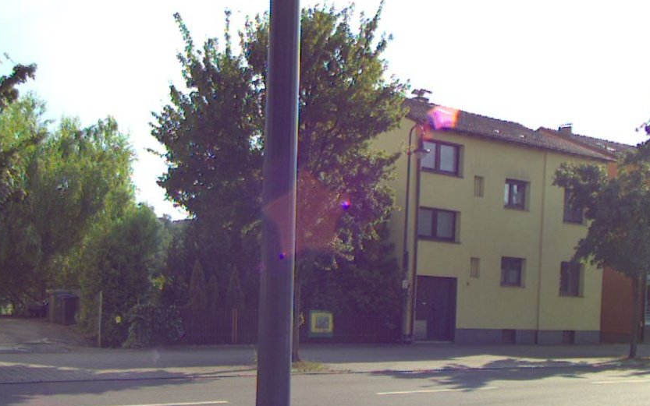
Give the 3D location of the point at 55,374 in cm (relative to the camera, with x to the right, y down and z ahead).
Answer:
(-489, 297, 1328)

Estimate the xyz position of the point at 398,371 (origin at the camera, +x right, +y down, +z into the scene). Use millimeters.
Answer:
(1543, 3462, 16517)

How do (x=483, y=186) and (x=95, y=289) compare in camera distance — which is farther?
(x=483, y=186)

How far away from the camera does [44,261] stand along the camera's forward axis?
1022 inches

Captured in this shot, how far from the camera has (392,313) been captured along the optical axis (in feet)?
85.6

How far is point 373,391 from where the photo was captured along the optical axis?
12838 mm

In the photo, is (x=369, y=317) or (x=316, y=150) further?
(x=369, y=317)

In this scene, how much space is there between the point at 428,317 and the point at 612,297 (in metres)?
12.3

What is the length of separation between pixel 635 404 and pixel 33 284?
2246 centimetres

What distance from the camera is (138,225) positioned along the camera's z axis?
25.4m

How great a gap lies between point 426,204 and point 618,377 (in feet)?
37.3

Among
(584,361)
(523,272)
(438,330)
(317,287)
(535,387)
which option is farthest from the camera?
(523,272)

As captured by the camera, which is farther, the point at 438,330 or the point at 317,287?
the point at 438,330

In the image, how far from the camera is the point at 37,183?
2616cm

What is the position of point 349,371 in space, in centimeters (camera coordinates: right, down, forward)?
(52, 342, 1624)

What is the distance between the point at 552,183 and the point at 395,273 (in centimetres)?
883

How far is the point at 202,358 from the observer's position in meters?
17.1

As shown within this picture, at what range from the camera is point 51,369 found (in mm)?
13766

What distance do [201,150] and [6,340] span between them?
655cm

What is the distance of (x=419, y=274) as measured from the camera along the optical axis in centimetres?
2685

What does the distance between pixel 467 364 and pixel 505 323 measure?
10.7 metres

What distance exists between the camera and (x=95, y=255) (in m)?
22.6

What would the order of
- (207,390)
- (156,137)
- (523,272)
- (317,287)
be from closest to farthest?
(207,390)
(156,137)
(317,287)
(523,272)
